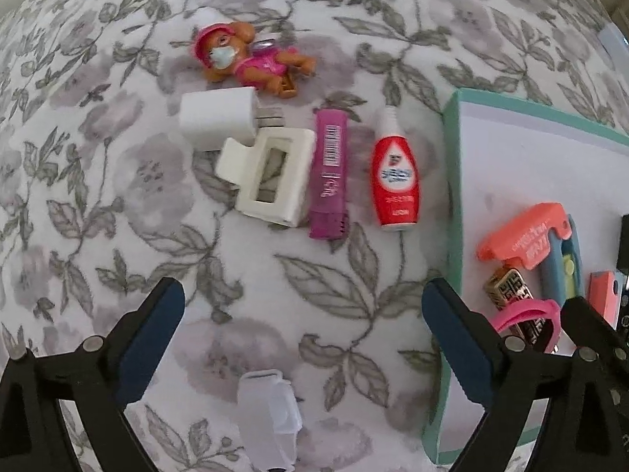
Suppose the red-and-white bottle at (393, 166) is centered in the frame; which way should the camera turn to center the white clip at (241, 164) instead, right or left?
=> Left
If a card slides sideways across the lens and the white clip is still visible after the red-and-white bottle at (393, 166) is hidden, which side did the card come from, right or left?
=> Right
